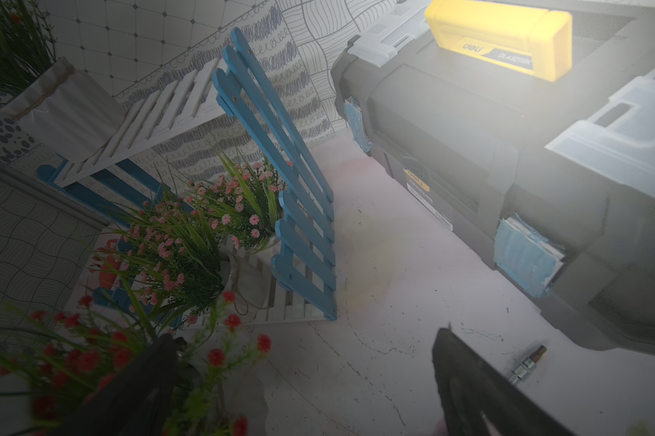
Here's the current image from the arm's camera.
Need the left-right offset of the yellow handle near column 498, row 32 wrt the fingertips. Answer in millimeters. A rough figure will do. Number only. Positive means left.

-160

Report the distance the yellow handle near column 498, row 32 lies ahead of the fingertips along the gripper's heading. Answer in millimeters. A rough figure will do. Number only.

188

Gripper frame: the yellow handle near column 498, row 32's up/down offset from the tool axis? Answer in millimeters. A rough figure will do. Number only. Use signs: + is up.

104

